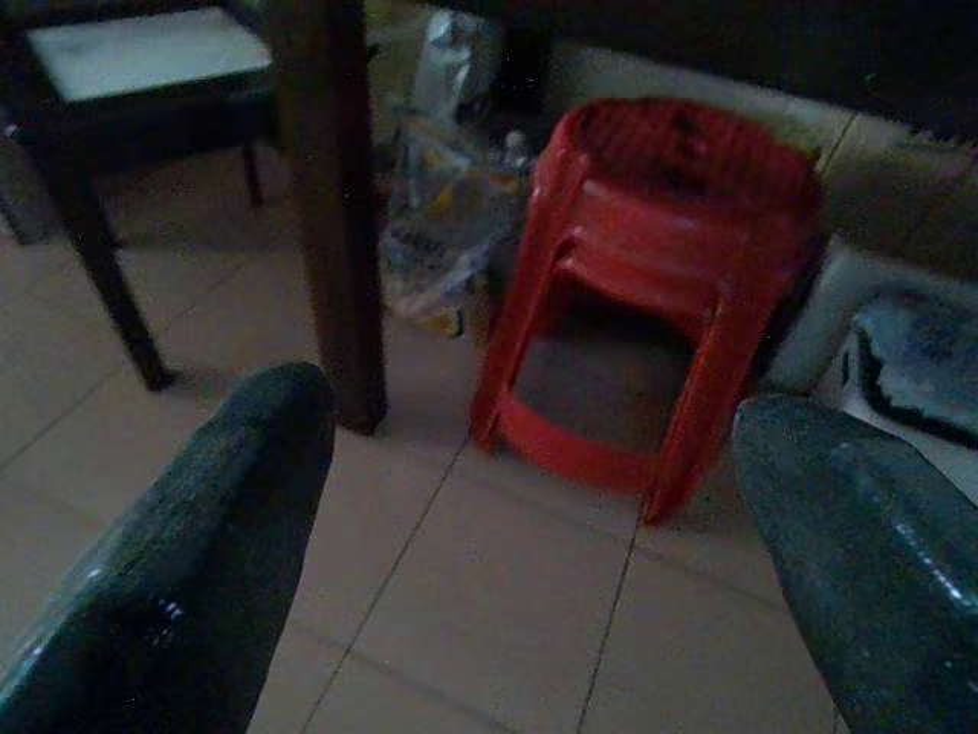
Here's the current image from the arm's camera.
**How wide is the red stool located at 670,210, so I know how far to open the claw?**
28.1 centimeters

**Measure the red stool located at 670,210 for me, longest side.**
48.6 centimeters

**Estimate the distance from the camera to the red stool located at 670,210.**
59.1 centimeters

